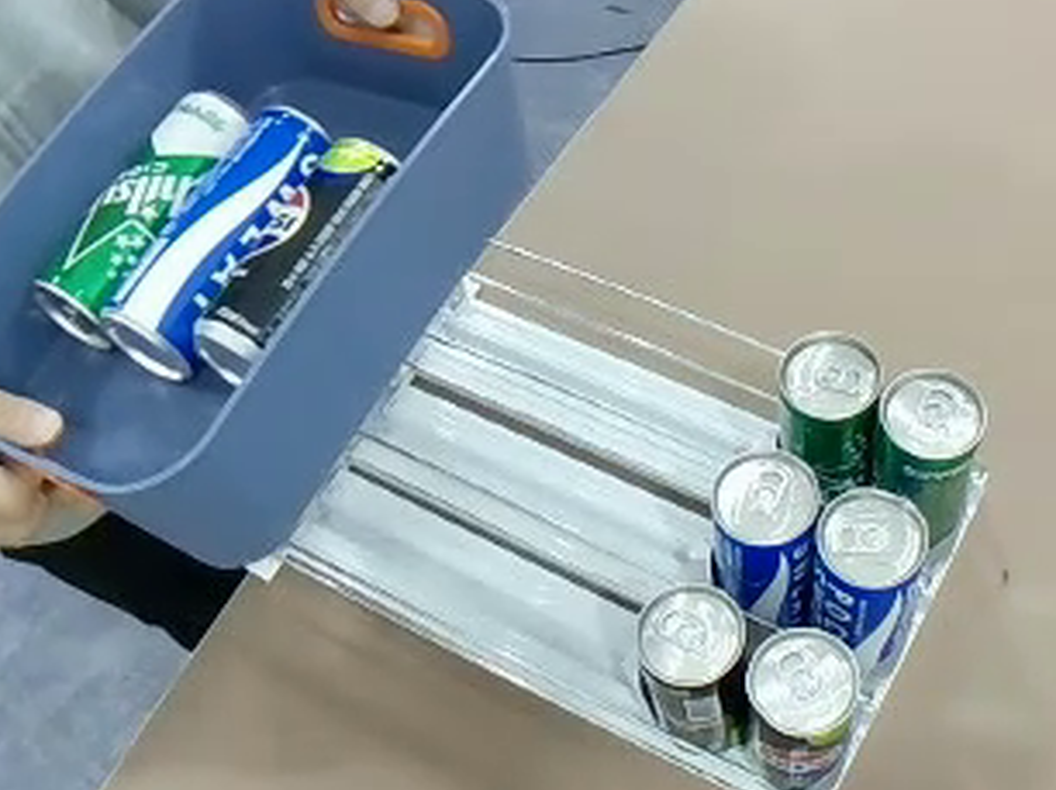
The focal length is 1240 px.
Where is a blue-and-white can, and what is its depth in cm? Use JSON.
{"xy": [771, 491], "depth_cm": 57.8}
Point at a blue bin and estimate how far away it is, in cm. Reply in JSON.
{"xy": [250, 467], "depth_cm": 52.7}
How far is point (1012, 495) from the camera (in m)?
0.72
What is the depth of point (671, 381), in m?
0.78
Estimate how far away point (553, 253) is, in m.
0.83
